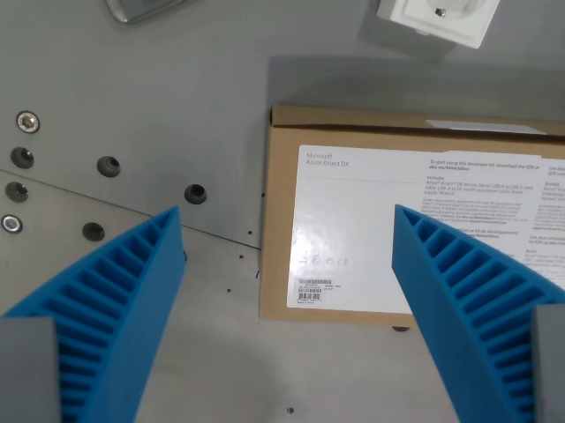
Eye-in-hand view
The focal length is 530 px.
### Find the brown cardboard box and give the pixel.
(353, 123)

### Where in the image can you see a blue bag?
No blue bag in view.

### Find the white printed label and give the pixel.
(380, 229)

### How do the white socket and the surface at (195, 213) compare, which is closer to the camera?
The white socket.

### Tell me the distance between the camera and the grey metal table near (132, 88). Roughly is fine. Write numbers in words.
Three hundred ninety-four millimetres.

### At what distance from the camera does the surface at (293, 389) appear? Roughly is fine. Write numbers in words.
Five hundred seventeen millimetres.

